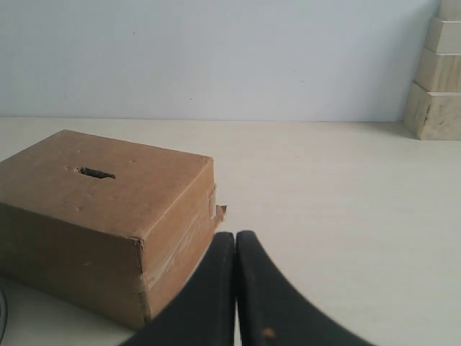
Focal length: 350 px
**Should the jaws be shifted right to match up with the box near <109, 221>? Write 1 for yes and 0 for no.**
0

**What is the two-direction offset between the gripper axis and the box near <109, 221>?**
left by 92 millimeters and down by 67 millimeters

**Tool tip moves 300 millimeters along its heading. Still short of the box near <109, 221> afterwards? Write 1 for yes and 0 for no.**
0

